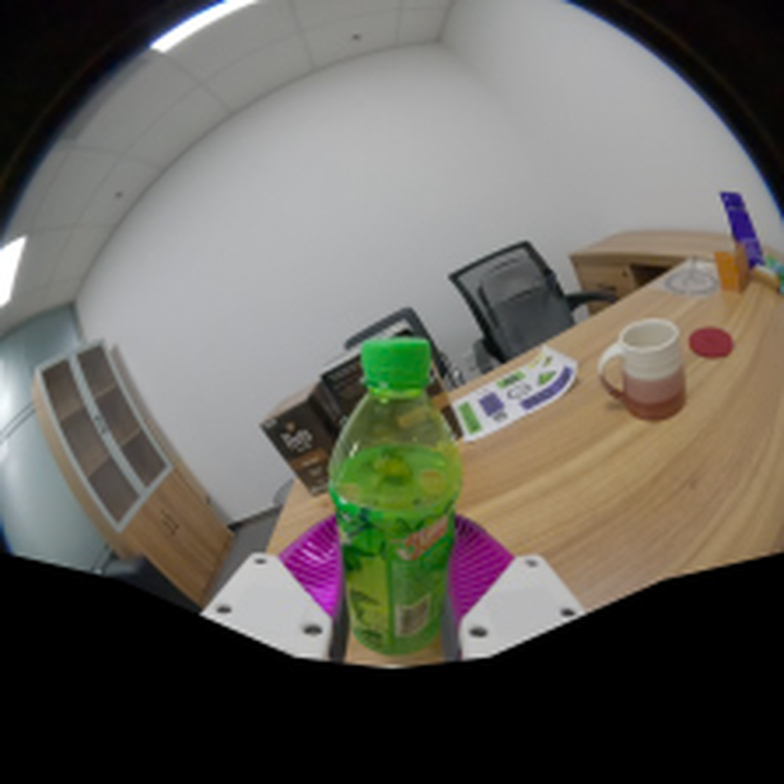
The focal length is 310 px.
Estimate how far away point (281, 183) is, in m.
1.32
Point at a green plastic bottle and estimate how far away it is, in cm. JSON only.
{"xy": [397, 470], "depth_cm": 9.5}
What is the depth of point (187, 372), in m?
1.66
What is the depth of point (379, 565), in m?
0.10
